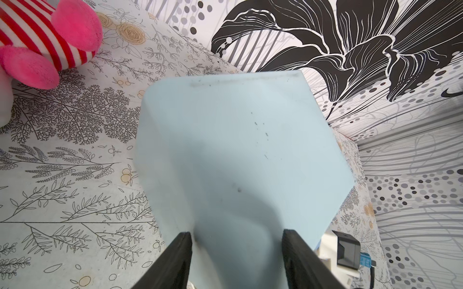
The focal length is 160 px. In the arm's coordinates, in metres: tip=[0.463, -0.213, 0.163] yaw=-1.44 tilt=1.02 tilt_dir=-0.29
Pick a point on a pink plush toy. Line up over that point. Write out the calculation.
Pink plush toy: at (45, 42)
Going straight down, the gripper lands at: (234, 237)
Error right in the image ≈ -0.152 m
Error up in the image ≈ 0.154 m
Image right, in the arm's axes = (cos(yaw), sin(yaw)) = (cos(-1.44), sin(-1.44)) = (0.130, -0.991)
Image up, in the arm's axes = (-sin(yaw), cos(yaw)) = (0.991, 0.130)
Move = error right × image right + error up × image up = -0.152 × (0.130, -0.991) + 0.154 × (0.991, 0.130) = (0.133, 0.171) m
Goal = tip + move = (0.463, -0.213) + (0.133, 0.171) = (0.596, -0.042) m
Length of the move = √(0.133² + 0.171²) = 0.217 m
Lined up already (within 0.02 m)? 0.217 ≥ 0.02, so no
